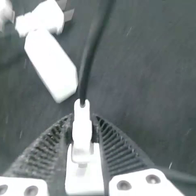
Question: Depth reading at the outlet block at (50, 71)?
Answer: The camera is 14.1 cm from the outlet block at (50, 71).

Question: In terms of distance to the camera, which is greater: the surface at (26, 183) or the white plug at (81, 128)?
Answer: The white plug at (81, 128), by depth.

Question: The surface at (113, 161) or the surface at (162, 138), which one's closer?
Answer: The surface at (113, 161) sits closer.

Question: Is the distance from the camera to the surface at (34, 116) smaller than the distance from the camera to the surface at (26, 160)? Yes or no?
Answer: no

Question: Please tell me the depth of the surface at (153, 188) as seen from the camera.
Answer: Looks like 7.3 cm.

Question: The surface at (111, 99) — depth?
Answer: Approximately 16.8 cm.

